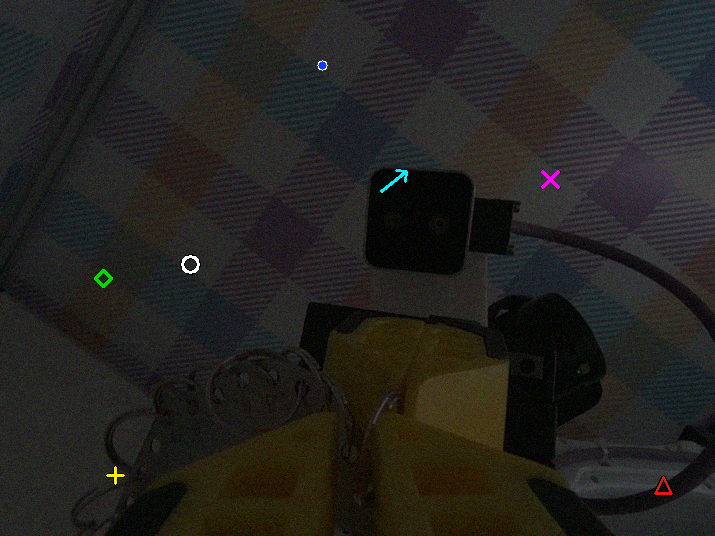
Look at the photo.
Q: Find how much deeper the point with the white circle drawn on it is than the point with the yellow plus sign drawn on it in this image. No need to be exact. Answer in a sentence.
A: The point with the white circle drawn on it sits 17 cm further back.
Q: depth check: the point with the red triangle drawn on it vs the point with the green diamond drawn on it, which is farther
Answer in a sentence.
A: The point with the green diamond drawn on it, I'd say.
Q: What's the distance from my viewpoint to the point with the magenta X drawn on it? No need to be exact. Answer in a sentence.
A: It's 61 cm away.
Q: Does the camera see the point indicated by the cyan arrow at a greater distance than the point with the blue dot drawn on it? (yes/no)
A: No
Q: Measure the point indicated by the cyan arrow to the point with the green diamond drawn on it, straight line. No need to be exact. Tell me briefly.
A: Just about 66 cm.
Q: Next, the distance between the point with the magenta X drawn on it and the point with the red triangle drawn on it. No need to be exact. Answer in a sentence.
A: The distance is about 47 cm.
